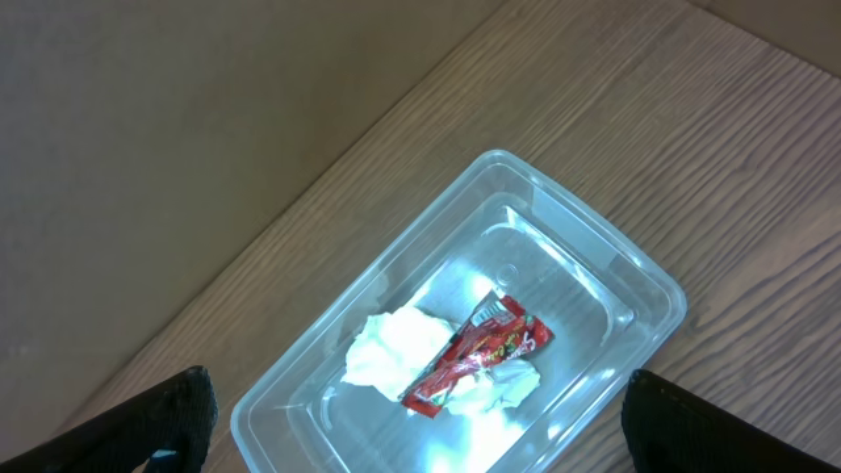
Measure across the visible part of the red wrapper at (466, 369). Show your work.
Actual span ≈ 12.2 cm
Edges: (423, 413), (524, 311)
Apparent span = √((524 - 423)² + (413 - 311)²) = 144 px
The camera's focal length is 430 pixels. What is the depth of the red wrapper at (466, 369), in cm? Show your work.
Depth = focal length · actual span / apparent span = 430 · 12.2 / 144 = 36.4 cm
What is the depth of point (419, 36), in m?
0.458
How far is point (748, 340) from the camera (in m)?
0.349
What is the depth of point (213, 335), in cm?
48.9
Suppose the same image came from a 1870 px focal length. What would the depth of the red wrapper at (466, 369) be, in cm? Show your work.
Depth = focal length · actual span / apparent span = 1870 · 12.2 / 144 = 158.4 cm
